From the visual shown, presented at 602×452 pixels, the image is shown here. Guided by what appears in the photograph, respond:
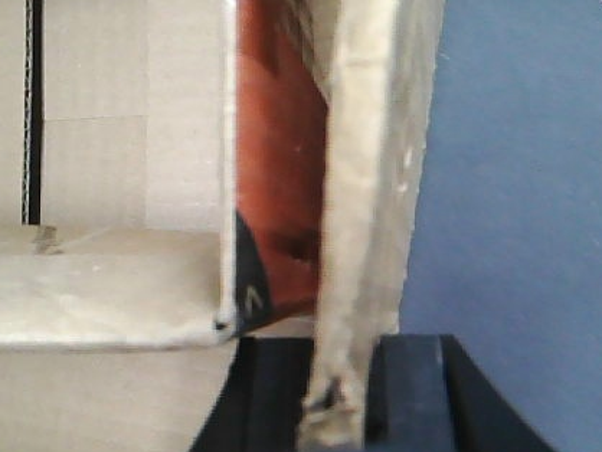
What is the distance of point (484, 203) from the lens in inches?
22.53

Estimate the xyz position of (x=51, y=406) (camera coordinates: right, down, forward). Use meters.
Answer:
(-0.105, 0.076, 0.313)

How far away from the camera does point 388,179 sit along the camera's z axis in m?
0.103

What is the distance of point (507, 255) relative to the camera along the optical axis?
0.560m

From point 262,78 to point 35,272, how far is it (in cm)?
9.0

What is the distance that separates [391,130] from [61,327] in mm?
81

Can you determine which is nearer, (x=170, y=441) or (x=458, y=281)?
(x=170, y=441)

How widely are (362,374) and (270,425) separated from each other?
0.013m

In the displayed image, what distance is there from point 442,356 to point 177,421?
0.724 feet

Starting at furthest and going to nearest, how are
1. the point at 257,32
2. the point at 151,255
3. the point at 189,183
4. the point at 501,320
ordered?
the point at 501,320 → the point at 189,183 → the point at 151,255 → the point at 257,32

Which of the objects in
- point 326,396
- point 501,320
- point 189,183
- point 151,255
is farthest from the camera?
point 501,320

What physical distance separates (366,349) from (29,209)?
24.6cm

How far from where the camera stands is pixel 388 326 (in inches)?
4.71

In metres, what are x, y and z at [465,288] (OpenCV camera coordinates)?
(0.128, 0.049, 0.549)

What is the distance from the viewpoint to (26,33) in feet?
1.035

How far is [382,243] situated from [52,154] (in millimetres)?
237

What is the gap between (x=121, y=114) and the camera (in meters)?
0.305

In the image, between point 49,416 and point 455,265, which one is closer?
point 49,416

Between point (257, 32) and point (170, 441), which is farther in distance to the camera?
point (170, 441)

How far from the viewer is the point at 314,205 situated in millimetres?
165

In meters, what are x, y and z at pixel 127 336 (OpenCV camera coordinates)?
(-0.032, 0.020, 0.135)

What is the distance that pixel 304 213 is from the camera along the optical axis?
0.155m

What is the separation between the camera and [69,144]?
0.309 metres
